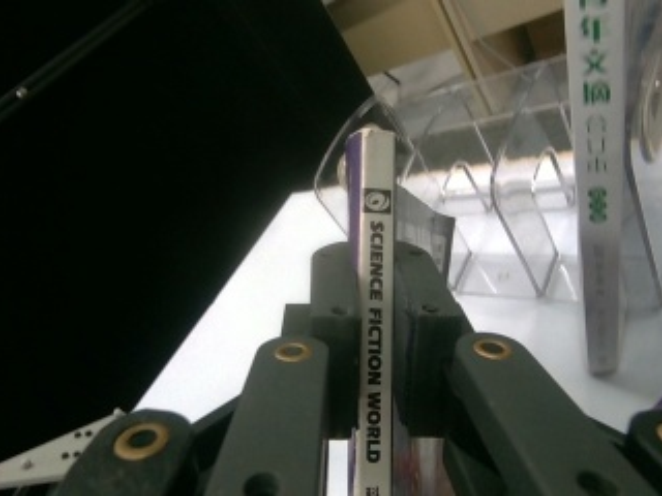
Between the point at [505, 251] and the point at [87, 73], the nearer to the camera turns out to be the point at [505, 251].
Seen from the camera, the point at [480, 40] lies at a depth of 163 cm.
Between the point at [638, 265] and the point at [164, 29], the one more in the foreground is the point at [638, 265].
